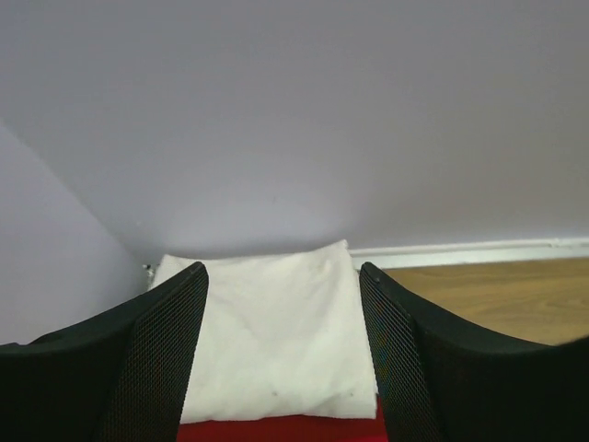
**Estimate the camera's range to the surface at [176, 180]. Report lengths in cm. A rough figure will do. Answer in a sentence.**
Measured from the camera, the surface at [176, 180] is 38 cm away.

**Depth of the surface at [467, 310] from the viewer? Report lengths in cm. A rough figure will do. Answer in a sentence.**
The estimated depth of the surface at [467, 310] from the camera is 48 cm.

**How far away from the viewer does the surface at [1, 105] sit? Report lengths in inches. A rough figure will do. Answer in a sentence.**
Relative to the camera, the surface at [1, 105] sits at a depth of 11 in.

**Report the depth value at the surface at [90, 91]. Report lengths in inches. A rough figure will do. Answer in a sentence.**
The surface at [90, 91] is at a depth of 11 in.

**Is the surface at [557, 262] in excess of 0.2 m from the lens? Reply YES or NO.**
YES

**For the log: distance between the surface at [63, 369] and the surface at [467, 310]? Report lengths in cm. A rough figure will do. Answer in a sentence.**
As the crow flies, the surface at [63, 369] to the surface at [467, 310] is 50 cm.

